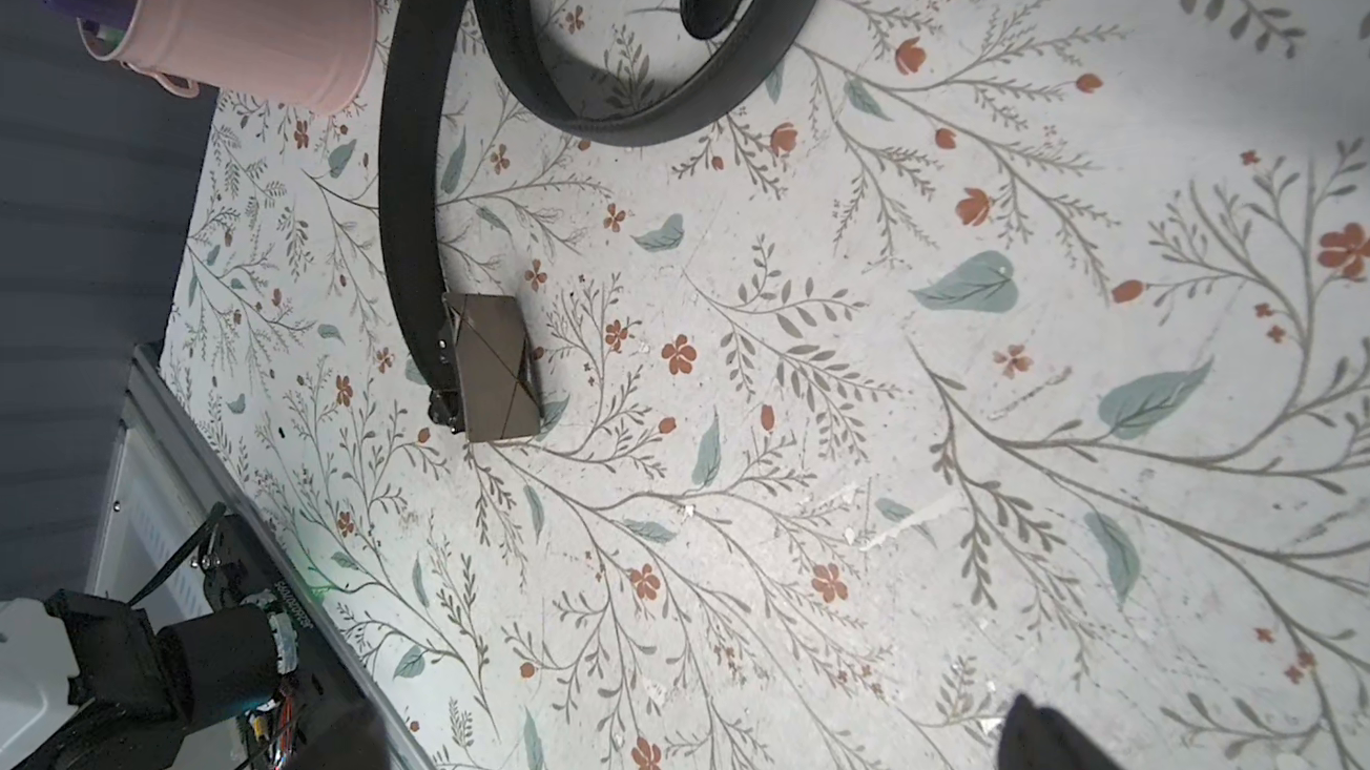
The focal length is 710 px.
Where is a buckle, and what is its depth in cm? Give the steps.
Location: (495, 368)
Opposite edges: (486, 295), (506, 440)
Size in the image = √((506 - 486)² + (440 - 295)²) = 146 px
True size ≈ 6.6 cm
Distance from the camera = focal length × true size / size in the image = 710 × 6.6 / 146 = 32.1 cm
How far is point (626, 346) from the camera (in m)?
0.321
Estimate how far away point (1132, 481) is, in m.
0.215
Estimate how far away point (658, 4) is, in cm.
31.0
